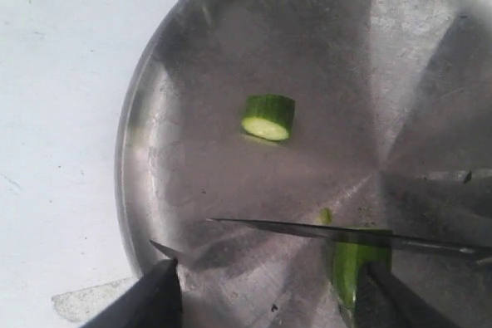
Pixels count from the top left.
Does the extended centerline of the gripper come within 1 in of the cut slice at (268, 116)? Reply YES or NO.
NO.
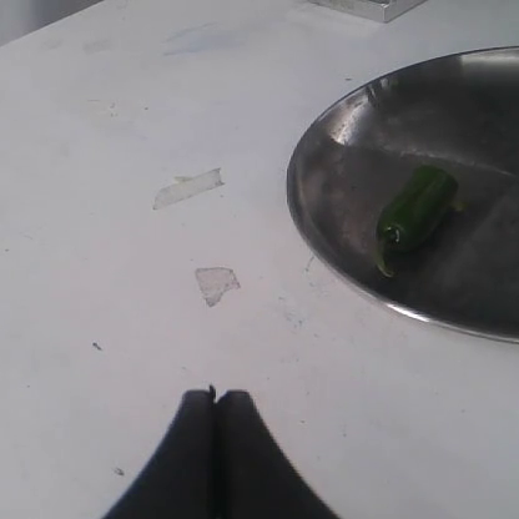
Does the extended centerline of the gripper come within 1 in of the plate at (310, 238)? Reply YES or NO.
NO.
